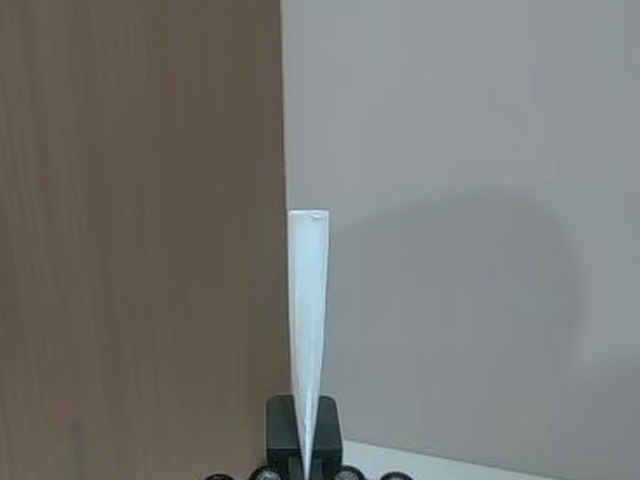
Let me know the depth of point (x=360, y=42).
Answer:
around 590 millimeters
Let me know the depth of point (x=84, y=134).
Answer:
around 368 millimeters
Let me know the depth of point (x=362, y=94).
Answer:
around 604 millimeters
